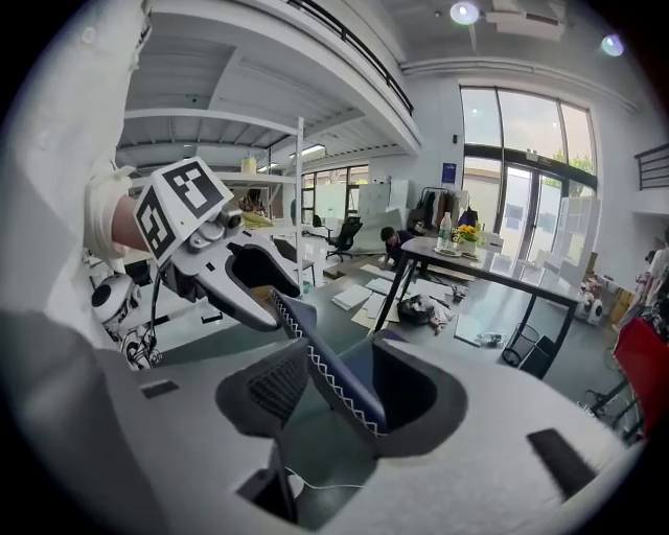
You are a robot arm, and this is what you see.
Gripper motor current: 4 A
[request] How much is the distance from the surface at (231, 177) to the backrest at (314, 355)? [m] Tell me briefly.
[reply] Estimated: 1.25 m.
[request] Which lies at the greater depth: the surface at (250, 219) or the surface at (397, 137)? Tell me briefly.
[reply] It's the surface at (397, 137).
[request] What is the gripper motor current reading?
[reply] The gripper motor current reads 4 A.
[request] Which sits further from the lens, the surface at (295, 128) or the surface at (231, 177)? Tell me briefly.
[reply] The surface at (295, 128) is deeper.
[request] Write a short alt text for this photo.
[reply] Fisheye view of two grippers near a dark blue stitched object in a bright, cluttered workspace with a person crouching in the background.
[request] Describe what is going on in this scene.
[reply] Two grippers are in the foreground, close to a dark blue object with light stitching along its edge. Behind them is a bright, high-ceilinged workspace with a long table holding yellow flowers, an office chair and papers scattered on the floor. A person is crouched low near the table, and tall glass doors and windows let in daylight.
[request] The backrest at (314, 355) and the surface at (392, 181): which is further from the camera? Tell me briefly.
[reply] The farther one is the surface at (392, 181).
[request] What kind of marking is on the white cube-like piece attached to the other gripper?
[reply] It has black-and-white square marker patterns, like the fiducial tags used for tracking.
